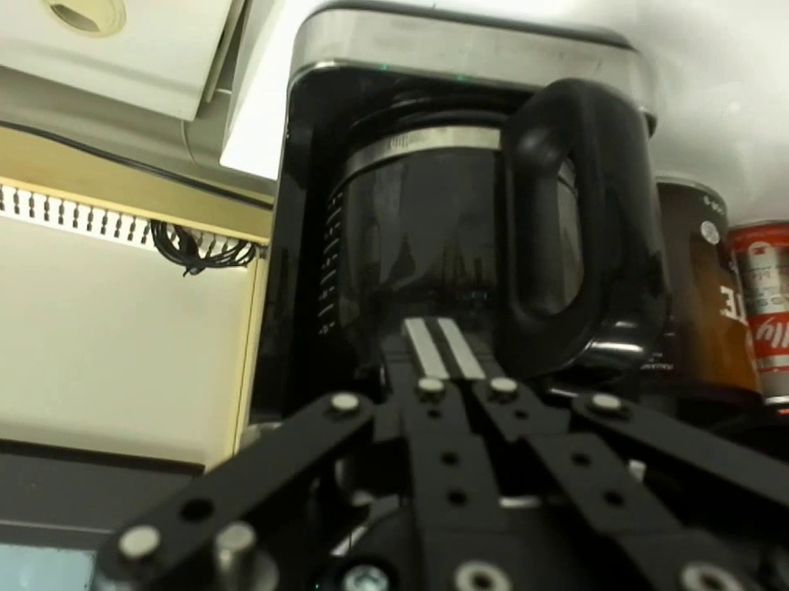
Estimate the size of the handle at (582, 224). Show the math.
True size ≈ 13.2 cm
Edges: (579, 380), (586, 81)
Size in the image = √((586 - 579)² + (380 - 81)²) = 299 px
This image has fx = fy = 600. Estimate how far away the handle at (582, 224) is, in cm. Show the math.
Depth = focal length · true size / size in the image = 600 · 13.2 / 299 = 26.5 cm
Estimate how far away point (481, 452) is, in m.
0.100
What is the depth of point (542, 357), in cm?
24.9
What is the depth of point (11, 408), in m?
0.530
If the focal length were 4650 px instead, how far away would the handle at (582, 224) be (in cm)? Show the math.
Depth = focal length · true size / size in the image = 4650 · 13.2 / 299 = 205.3 cm
